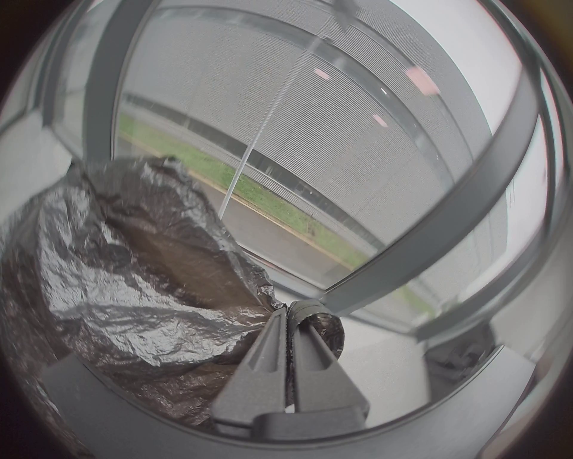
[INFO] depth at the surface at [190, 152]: 47.4 centimeters
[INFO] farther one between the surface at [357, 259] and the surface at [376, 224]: The surface at [357, 259]
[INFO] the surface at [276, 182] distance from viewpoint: 52.6 centimeters
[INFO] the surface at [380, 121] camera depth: 36.6 centimeters
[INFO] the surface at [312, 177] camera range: 50.2 centimeters
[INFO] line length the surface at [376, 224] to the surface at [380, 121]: 38.3 centimeters
